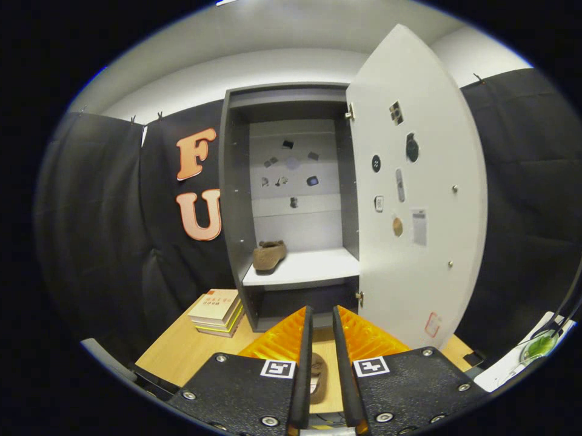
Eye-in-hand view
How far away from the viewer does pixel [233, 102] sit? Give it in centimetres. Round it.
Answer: 44 centimetres
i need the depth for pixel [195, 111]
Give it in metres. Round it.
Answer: 0.93 metres
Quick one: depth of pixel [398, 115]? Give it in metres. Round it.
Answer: 0.23 metres
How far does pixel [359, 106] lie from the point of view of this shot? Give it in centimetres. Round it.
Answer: 37 centimetres
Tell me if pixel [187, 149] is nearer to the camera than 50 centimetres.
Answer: no
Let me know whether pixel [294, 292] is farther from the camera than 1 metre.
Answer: no
